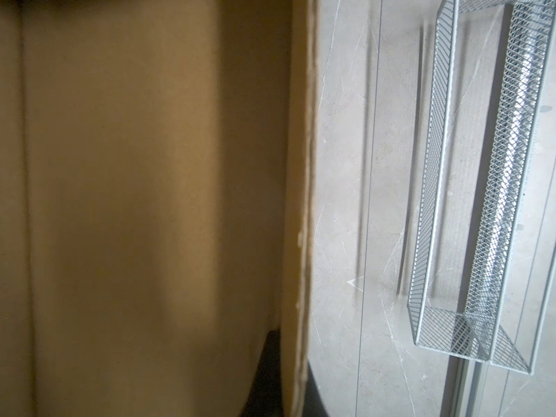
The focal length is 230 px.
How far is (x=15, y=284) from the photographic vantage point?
13.1 cm

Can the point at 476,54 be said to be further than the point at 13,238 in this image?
Yes

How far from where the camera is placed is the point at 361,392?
49.6 cm

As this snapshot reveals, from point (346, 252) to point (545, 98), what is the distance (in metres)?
0.349

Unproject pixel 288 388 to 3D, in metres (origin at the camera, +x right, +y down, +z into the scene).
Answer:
(0.003, 0.046, 0.064)

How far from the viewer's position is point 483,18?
1.048ft

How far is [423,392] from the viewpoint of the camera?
45.7 centimetres

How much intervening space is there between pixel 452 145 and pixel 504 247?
0.162 meters

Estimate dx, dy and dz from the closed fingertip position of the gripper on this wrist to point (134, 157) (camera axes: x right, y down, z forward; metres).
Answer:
(-0.063, -0.071, 0.008)

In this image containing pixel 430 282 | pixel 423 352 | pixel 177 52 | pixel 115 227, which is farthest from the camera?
pixel 423 352

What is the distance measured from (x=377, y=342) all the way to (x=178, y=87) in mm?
532

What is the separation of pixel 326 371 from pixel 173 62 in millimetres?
591

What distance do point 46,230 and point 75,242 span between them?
2.1 cm

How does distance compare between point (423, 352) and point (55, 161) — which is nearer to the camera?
point (55, 161)

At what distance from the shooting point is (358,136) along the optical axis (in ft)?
1.304

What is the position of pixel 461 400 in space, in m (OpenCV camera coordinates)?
(0.340, 0.331, 0.420)

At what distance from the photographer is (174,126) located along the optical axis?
0.093 meters

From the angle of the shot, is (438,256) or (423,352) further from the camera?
(423,352)

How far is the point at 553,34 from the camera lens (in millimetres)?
240

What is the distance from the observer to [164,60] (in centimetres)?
9.1

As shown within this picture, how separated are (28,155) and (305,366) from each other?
0.539 feet

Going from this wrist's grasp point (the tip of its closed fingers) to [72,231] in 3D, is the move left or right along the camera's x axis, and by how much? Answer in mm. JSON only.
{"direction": "left", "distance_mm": 105}

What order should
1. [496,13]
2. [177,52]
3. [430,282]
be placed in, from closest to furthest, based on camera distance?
1. [177,52]
2. [496,13]
3. [430,282]

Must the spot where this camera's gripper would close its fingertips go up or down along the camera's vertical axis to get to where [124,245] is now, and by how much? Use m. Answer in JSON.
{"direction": "up", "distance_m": 0.034}

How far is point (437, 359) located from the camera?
0.435 m

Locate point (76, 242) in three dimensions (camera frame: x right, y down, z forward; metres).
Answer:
(-0.101, 0.016, 0.120)

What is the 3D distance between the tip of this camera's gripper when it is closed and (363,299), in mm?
413
